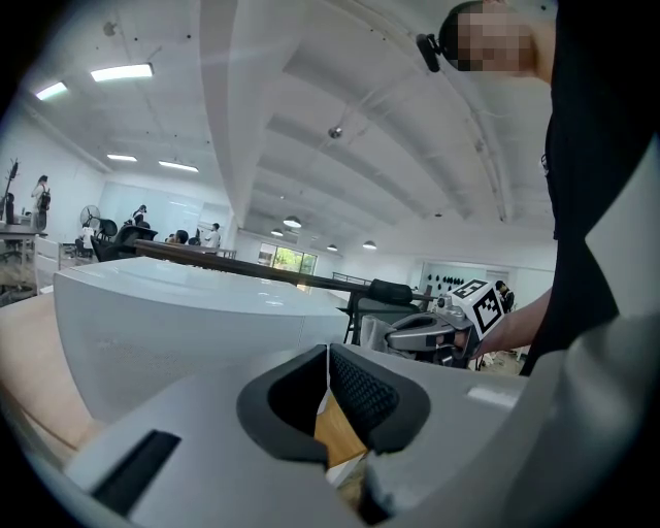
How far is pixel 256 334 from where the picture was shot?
0.18 metres

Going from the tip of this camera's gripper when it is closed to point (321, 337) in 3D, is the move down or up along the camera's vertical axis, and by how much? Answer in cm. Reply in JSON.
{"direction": "down", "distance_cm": 6.7}

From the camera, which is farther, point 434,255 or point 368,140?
point 434,255

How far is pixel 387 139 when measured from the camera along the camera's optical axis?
2244mm

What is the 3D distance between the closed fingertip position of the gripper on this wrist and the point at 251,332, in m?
0.13

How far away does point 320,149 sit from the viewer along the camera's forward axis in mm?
2767

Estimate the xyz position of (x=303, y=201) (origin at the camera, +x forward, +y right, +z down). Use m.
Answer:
(4.776, -0.815, -2.050)

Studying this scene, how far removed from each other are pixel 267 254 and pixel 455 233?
253.86 inches

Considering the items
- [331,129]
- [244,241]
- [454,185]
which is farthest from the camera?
[244,241]

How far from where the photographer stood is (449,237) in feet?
14.34

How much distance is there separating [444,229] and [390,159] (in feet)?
10.77

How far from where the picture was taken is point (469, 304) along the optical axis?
178mm

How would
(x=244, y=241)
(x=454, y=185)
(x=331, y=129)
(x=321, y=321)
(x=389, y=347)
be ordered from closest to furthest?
(x=389, y=347), (x=321, y=321), (x=331, y=129), (x=454, y=185), (x=244, y=241)

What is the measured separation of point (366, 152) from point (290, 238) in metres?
3.92

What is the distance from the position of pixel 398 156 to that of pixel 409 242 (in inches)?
127.01

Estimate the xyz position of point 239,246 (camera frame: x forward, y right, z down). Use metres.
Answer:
(5.031, -3.134, -0.642)

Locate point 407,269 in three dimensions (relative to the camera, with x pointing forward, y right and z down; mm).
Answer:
(5521, 2973, 169)

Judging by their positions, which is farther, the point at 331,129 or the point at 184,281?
the point at 331,129

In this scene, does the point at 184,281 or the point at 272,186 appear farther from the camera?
the point at 272,186

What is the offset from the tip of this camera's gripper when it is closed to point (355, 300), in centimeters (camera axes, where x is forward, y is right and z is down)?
(113.5, 20.6, 23.6)

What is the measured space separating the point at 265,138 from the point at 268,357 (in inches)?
149.89

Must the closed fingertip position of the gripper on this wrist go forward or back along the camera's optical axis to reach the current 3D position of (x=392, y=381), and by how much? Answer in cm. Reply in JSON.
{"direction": "back", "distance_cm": 5.3}

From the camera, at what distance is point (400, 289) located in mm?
1175

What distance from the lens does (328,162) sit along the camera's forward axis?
311.2cm

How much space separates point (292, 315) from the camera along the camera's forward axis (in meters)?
0.21

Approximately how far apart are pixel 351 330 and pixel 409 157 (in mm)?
3258

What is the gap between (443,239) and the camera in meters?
4.46
